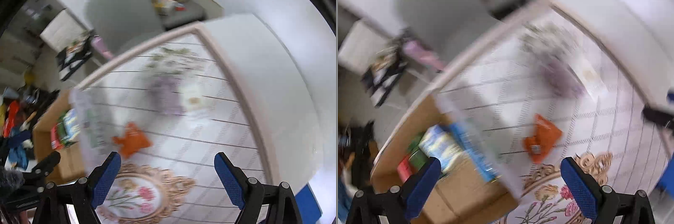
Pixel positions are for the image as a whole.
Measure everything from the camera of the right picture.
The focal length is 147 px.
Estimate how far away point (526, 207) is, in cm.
30.1
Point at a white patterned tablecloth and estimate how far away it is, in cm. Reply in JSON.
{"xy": [606, 143], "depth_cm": 28.4}
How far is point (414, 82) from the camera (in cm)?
130.2
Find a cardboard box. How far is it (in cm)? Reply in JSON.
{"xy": [460, 196], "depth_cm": 32.5}
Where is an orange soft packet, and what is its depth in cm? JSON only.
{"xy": [540, 140], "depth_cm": 30.2}
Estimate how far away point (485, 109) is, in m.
0.347
